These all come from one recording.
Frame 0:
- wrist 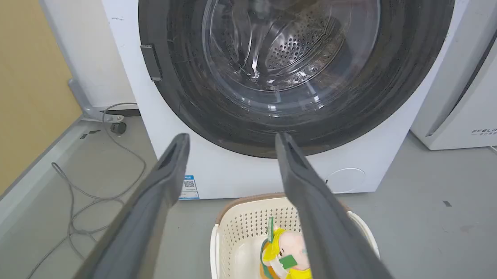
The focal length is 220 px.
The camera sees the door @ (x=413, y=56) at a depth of 14.0 in.
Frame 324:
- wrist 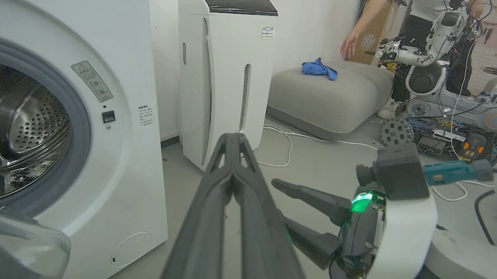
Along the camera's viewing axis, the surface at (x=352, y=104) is 48.0 in out.
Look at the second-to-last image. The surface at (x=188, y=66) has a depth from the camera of 14.9 in.
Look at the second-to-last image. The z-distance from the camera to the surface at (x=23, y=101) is 27.0 in.
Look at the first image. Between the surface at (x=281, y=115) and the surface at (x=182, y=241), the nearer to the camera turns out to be the surface at (x=281, y=115).
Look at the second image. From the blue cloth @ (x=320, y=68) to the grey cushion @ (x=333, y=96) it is 10.7 in.
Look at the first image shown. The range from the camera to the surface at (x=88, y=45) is 32.7 in.
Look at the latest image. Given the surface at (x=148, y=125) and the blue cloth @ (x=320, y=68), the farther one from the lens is the blue cloth @ (x=320, y=68).
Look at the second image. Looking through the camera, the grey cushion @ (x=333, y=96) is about 48.7 in away.
